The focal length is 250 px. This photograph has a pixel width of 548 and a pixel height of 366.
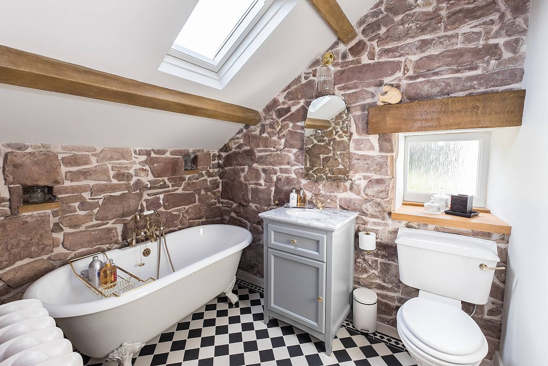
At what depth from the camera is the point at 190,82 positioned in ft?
6.23

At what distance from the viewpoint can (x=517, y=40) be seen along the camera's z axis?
60.4 inches

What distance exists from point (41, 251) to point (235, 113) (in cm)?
188

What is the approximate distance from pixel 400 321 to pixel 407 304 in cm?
16

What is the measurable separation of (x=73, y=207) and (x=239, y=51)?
5.96 feet

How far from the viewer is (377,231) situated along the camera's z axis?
207 cm

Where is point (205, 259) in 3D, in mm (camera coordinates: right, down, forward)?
(-531, 595, 1928)

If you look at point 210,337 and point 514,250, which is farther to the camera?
point 210,337

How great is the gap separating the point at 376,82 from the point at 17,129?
257 centimetres

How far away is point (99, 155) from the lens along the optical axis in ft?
6.97

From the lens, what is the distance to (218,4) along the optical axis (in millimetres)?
1677

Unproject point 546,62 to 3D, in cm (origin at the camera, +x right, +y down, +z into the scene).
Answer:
(132, -58, 120)

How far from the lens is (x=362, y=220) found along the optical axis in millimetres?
2135

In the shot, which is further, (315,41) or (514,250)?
(315,41)

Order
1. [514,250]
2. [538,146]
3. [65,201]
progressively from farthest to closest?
[65,201], [514,250], [538,146]

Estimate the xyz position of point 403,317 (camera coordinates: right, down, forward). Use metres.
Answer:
(0.78, 0.81, 1.50)

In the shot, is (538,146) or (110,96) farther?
(110,96)

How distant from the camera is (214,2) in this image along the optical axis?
166 centimetres

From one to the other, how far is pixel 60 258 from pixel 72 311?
90cm

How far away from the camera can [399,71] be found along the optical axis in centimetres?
190

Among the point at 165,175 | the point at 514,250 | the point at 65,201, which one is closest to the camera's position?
the point at 514,250

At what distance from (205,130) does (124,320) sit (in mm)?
1774

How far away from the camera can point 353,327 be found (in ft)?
6.98
